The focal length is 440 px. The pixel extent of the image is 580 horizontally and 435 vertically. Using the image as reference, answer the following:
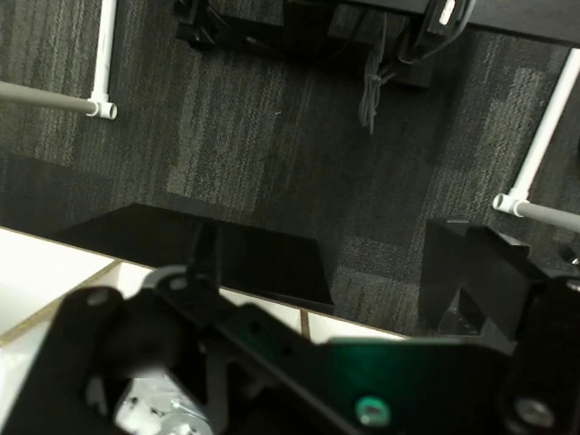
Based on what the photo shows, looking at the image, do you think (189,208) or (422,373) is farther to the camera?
(189,208)

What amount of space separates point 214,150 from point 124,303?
1071 millimetres

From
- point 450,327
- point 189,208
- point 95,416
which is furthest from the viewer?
point 189,208

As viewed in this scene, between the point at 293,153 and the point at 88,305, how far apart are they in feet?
3.488

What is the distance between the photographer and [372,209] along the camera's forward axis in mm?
1171

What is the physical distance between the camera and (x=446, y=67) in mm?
1105

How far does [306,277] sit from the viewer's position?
0.835 metres

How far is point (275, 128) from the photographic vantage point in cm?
113.4

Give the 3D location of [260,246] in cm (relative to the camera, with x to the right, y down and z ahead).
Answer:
(-6.7, 6.5, 99.9)

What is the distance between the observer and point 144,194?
116.8 cm

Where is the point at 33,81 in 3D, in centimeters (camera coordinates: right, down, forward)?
(-67.1, -35.6, 111.8)

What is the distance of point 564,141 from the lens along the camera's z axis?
3.756 ft

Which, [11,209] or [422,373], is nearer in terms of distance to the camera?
[422,373]

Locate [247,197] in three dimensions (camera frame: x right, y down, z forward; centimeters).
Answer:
(-11.3, -5.2, 116.6)

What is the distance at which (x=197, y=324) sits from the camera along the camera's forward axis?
9.6 cm

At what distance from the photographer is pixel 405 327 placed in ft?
4.030

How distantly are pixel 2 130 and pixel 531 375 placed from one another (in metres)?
1.363

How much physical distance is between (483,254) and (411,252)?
1077 mm

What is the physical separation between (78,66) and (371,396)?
4.106ft

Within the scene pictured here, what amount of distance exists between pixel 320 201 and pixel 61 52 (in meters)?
0.771

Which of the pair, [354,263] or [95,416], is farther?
[354,263]

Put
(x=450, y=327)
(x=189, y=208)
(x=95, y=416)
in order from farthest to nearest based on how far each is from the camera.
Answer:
(x=189, y=208) → (x=450, y=327) → (x=95, y=416)

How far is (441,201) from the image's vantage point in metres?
1.169
